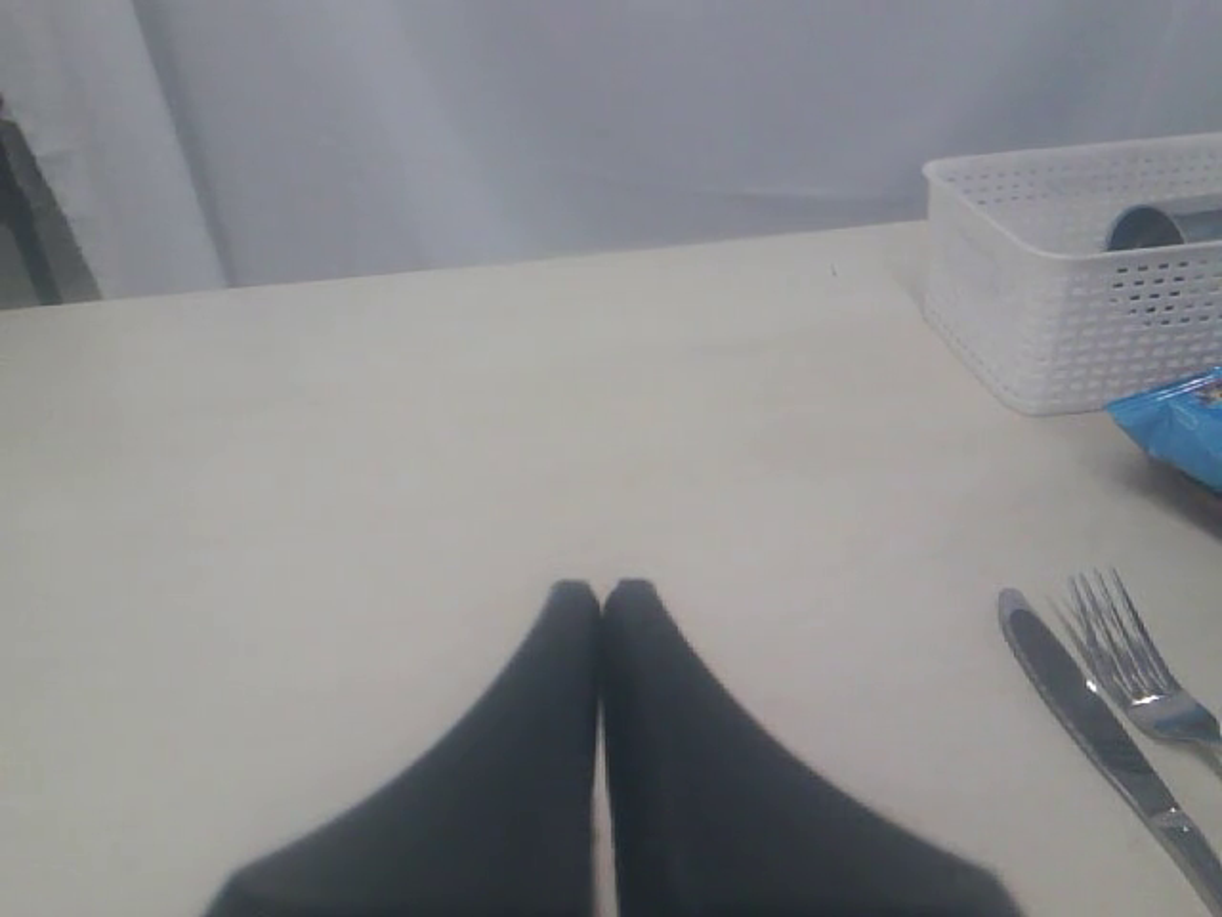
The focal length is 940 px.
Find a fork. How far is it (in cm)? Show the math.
Position in the image: (1110, 635)
Opposite edges: (1074, 578), (1186, 742)
Span in the image = √((1186 − 1074)² + (742 − 578)²) = 199 px
True span ≈ 7.7 cm
Depth = focal length × true span / span in the image = 940 × 7.7 / 199 = 36.4 cm
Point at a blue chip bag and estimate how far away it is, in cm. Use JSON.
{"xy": [1173, 421], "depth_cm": 38.9}
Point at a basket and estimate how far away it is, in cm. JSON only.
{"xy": [1066, 325], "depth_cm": 44.6}
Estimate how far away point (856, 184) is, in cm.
83.0
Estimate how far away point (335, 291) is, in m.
0.670
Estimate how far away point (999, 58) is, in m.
0.770
